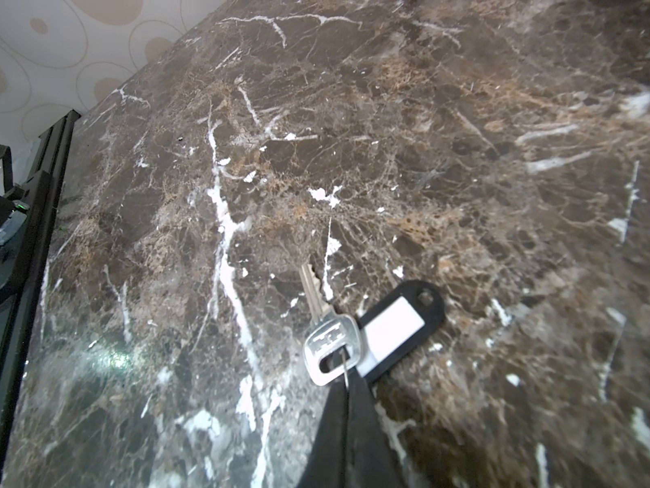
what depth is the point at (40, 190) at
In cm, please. 34.2 cm.
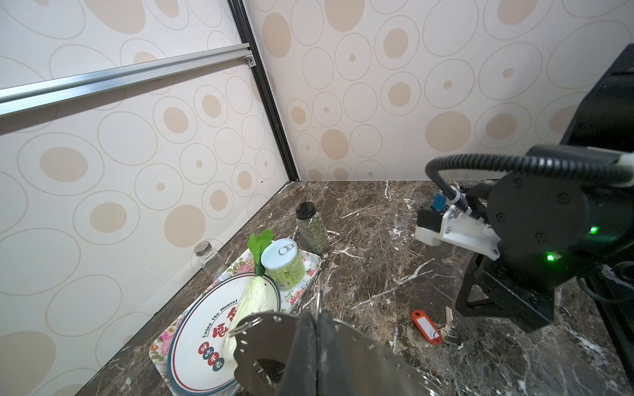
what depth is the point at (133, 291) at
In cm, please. 48.6 cm.
